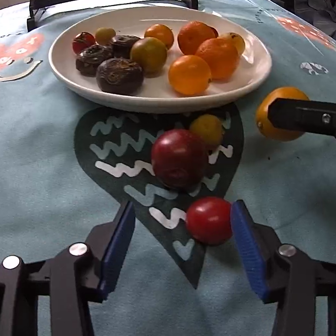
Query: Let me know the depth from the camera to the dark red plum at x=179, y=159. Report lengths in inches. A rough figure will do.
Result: I'd say 6 in.
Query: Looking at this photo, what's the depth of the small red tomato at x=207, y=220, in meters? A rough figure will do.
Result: About 0.13 m from the camera.
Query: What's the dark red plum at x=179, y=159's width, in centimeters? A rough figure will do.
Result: Approximately 4 cm.
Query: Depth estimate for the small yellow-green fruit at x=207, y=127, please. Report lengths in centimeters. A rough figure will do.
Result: Approximately 18 cm.
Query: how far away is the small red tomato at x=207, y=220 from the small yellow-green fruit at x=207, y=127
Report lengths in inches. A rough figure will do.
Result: They're about 3 in apart.
